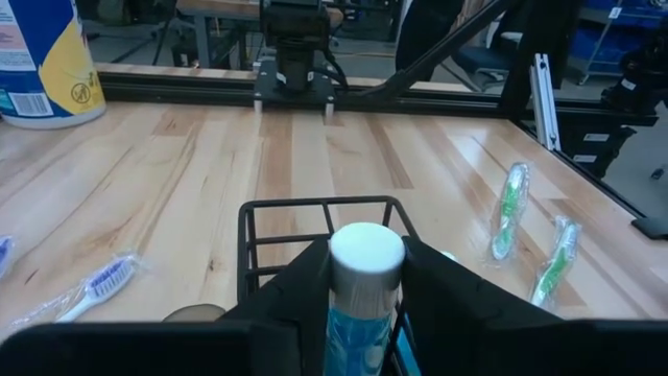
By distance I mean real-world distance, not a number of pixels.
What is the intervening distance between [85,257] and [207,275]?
93mm

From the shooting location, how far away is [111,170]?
1.126 ft

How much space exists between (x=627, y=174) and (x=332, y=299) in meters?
2.859

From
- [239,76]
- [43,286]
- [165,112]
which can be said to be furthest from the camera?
[239,76]

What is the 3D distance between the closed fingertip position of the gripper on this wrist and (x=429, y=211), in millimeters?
238

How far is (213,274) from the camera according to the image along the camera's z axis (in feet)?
0.806

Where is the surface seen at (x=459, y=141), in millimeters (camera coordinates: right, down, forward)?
(175, -71, 479)

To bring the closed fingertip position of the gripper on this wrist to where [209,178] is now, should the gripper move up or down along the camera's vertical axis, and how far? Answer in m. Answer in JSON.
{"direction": "up", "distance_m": 0.033}

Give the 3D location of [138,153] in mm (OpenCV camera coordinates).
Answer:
(-221, -43, 375)

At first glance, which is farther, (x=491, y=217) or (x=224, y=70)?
(x=224, y=70)

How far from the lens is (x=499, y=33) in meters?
2.409

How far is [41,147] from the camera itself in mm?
367

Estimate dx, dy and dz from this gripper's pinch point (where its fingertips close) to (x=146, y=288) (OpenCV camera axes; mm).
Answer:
(-140, 48, 121)

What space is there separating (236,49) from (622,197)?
100.15 inches

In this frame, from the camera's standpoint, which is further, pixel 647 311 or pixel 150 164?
pixel 150 164

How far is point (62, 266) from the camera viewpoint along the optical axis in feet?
0.783

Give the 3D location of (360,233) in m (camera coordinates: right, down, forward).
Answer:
(0.007, 0.013, 0.102)

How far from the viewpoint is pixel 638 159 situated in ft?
7.906

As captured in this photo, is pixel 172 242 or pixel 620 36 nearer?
pixel 172 242

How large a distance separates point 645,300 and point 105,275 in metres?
0.396

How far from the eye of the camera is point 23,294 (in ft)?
0.715

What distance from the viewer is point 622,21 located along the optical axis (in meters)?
3.545

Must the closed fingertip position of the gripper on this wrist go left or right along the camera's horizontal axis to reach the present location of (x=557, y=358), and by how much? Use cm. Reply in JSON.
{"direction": "right", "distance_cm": 1.7}

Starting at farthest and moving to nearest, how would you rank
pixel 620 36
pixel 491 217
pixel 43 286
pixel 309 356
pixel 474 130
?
pixel 620 36
pixel 474 130
pixel 491 217
pixel 43 286
pixel 309 356

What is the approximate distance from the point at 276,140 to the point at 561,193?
1.128 feet

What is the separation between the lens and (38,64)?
364 mm

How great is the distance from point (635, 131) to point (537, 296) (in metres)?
0.537
